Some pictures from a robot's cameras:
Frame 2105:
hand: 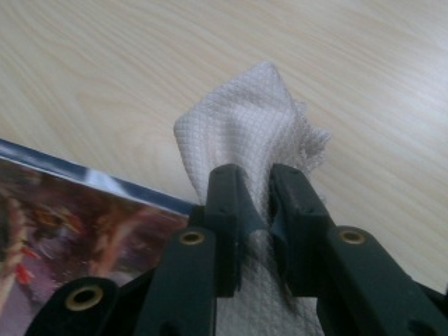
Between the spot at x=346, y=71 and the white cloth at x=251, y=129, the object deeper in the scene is the spot at x=346, y=71.
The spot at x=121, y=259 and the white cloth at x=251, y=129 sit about ten centimetres from each other.
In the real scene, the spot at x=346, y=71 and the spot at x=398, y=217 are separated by twelve centimetres, point to point.
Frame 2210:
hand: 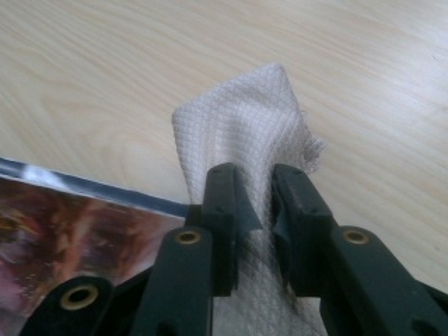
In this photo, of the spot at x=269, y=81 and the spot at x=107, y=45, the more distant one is the spot at x=107, y=45.
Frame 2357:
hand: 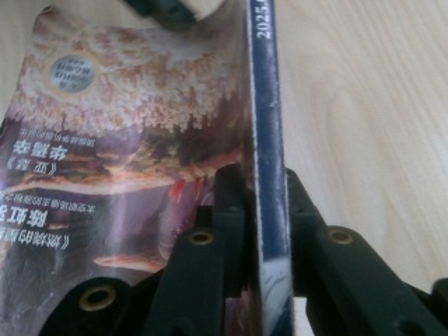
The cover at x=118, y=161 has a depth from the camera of fifteen centimetres.
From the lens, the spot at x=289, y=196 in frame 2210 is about nine centimetres away.
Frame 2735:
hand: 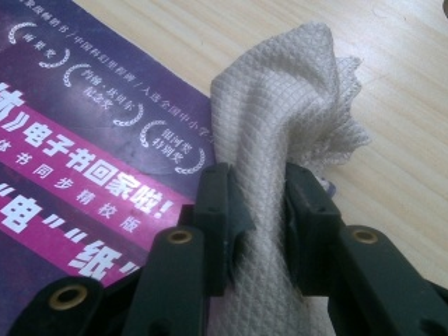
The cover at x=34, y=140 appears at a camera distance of eleven centimetres.
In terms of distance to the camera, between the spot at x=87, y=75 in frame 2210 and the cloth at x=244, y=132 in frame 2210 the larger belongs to the spot at x=87, y=75 in frame 2210.
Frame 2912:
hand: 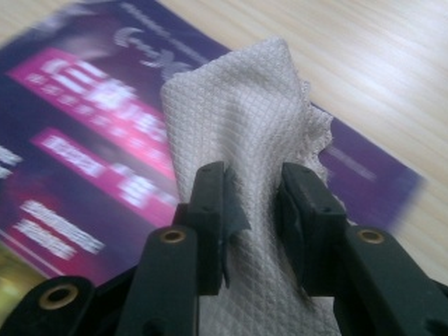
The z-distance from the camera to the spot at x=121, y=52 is fifteen centimetres.
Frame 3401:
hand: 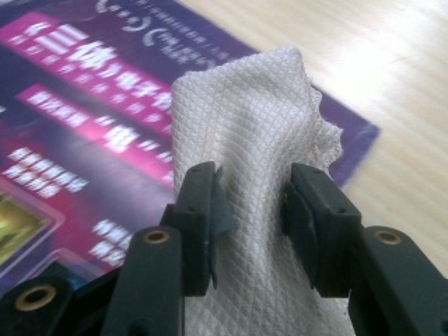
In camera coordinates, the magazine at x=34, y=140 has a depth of twelve centimetres.
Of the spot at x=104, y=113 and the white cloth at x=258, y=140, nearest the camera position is the white cloth at x=258, y=140.
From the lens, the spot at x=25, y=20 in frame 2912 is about sixteen centimetres away.
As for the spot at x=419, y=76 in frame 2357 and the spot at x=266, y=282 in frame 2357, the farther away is the spot at x=419, y=76 in frame 2357.
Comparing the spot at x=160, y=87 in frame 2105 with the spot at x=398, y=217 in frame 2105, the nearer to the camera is the spot at x=398, y=217 in frame 2105.
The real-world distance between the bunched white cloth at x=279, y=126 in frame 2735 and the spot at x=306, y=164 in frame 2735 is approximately two centimetres.
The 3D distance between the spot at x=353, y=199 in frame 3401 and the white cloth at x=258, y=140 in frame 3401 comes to seven centimetres.
